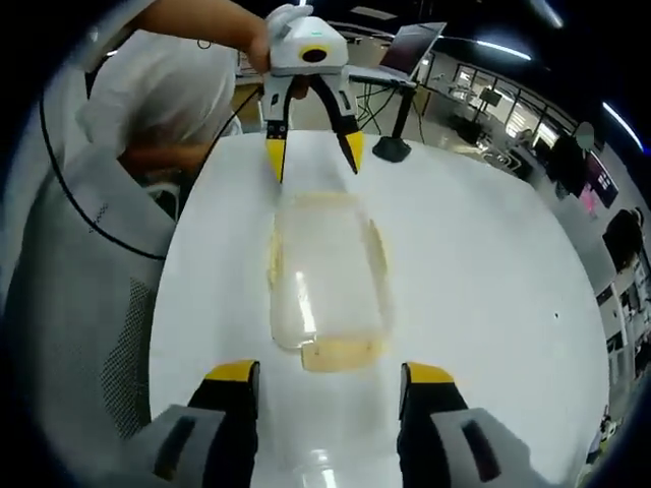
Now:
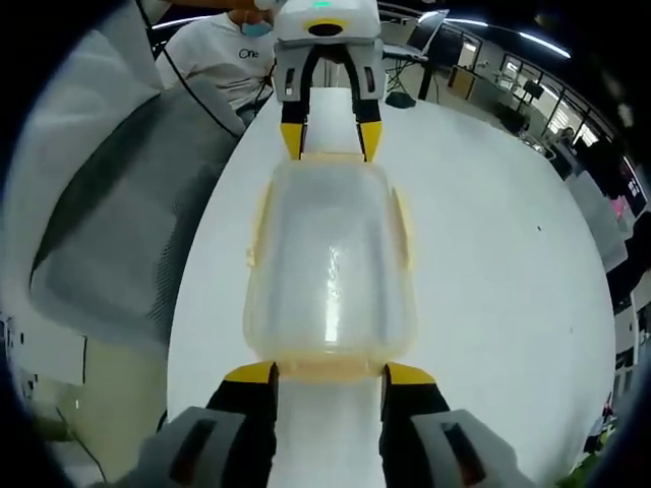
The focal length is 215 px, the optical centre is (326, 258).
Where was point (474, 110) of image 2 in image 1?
[431, 127]
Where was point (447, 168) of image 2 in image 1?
[479, 280]
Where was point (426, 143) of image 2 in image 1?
[448, 236]
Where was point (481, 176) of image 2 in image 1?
[509, 271]
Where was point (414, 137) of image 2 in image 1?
[431, 227]
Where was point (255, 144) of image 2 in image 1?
[187, 284]
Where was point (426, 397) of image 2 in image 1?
on the gripper
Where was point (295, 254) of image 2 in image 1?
out of view
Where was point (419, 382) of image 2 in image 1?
on the gripper
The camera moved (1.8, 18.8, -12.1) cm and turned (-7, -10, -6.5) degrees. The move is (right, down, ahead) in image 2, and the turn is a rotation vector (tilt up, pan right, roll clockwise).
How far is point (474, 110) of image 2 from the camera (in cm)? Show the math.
Same point in image 1: (431, 127)
Lens distortion: too large to triangulate
Depth ≈ 254.8 cm
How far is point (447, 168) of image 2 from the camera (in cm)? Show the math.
Same point in image 1: (479, 280)
Lens distortion: too large to triangulate
Depth ≈ 31.3 cm
